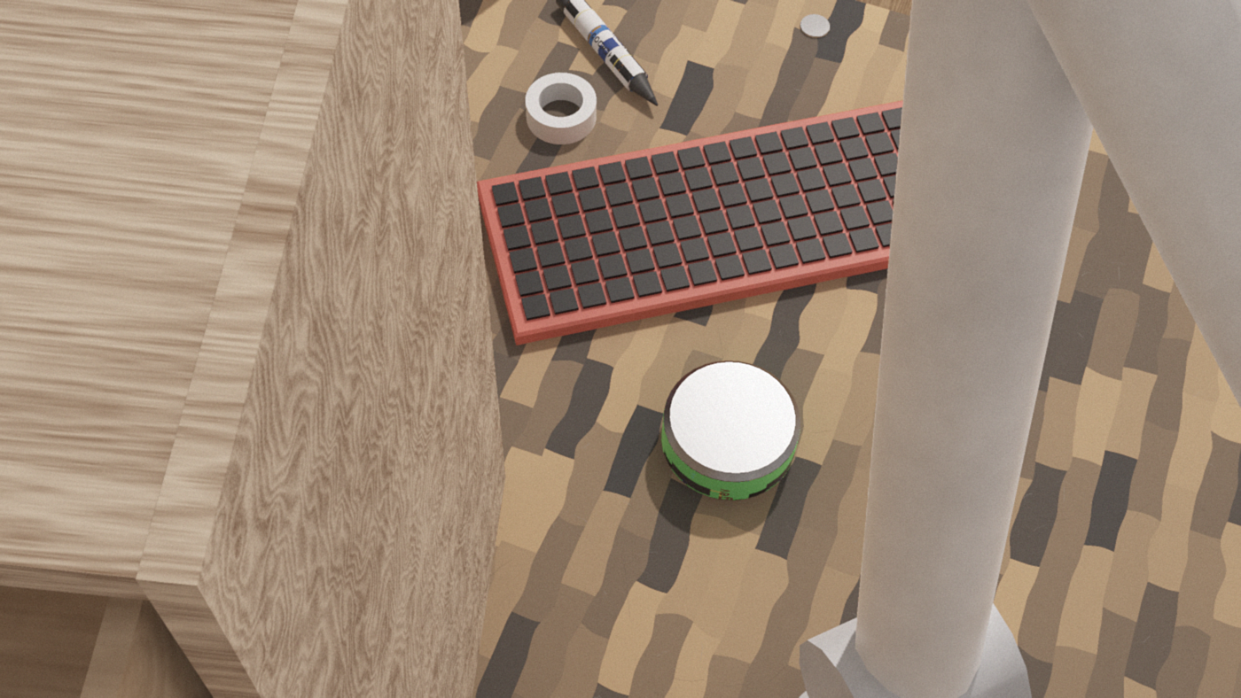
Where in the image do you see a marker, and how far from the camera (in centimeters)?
(608, 47), 111.6 centimeters

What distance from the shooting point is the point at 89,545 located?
327mm

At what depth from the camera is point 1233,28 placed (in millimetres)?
366

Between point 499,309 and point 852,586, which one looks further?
point 499,309

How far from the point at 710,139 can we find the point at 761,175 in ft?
0.16

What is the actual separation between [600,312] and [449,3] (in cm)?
44.5

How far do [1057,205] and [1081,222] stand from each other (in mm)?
630

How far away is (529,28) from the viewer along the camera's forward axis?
1147 mm

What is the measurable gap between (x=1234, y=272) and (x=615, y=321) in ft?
2.12

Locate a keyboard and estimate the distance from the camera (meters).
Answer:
(693,221), 1.038 meters

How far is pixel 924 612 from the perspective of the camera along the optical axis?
62.9cm

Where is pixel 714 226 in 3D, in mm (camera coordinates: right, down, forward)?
(64, -83, 1036)

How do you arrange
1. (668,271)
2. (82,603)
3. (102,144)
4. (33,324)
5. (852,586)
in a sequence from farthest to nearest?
1. (668,271)
2. (852,586)
3. (82,603)
4. (102,144)
5. (33,324)

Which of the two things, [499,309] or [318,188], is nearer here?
[318,188]

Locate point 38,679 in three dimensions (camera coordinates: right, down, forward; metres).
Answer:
(-0.160, 0.091, 0.420)

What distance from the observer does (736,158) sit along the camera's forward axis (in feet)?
3.50

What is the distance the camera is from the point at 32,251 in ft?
1.20

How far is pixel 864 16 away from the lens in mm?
1160

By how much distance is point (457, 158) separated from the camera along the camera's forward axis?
2.067ft
